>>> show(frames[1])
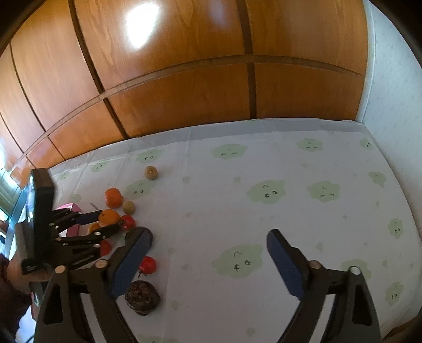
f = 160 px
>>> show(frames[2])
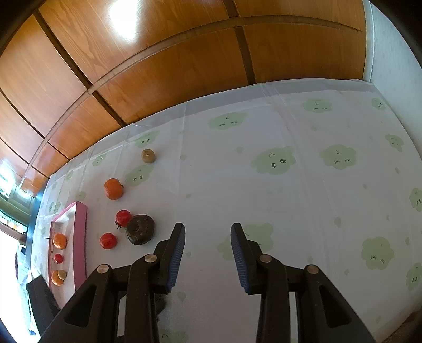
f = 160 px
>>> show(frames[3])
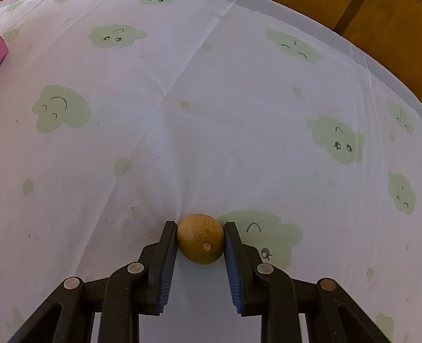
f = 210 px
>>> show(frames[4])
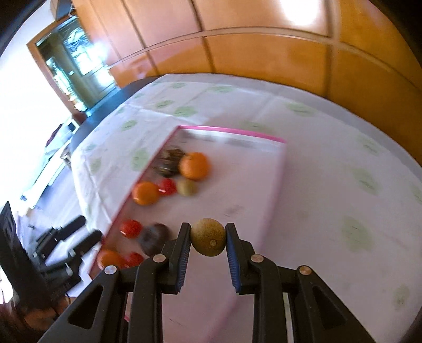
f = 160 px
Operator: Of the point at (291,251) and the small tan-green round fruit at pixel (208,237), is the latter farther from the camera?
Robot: no
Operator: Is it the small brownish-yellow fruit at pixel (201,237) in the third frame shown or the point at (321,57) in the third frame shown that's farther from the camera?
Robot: point at (321,57) in the third frame shown
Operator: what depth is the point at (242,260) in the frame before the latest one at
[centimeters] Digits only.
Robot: 8.5
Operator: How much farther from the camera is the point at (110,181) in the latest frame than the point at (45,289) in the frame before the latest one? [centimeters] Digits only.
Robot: 20.3
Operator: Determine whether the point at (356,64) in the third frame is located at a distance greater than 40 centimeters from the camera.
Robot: no
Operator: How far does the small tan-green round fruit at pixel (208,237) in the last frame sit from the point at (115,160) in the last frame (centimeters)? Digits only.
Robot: 32.1
